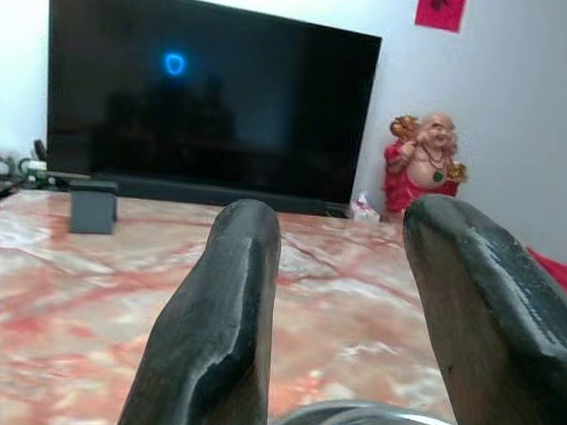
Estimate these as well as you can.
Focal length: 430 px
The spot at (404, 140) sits 157.4 centimetres from the camera.
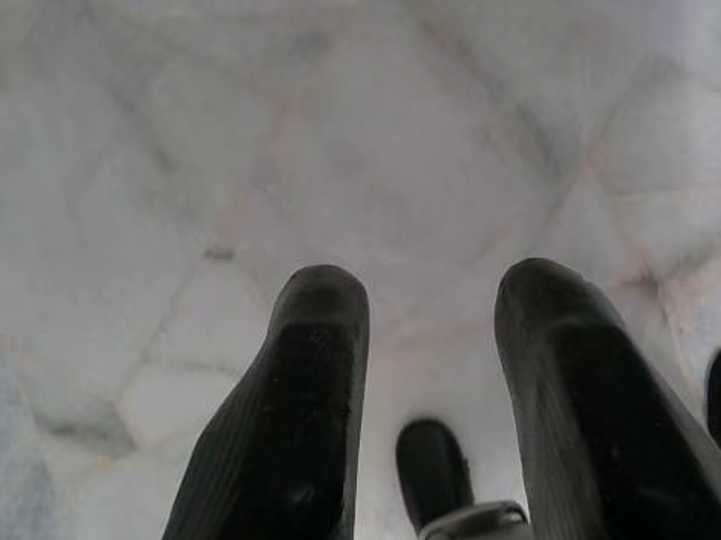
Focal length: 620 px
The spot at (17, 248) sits 70.6 centimetres from the camera.
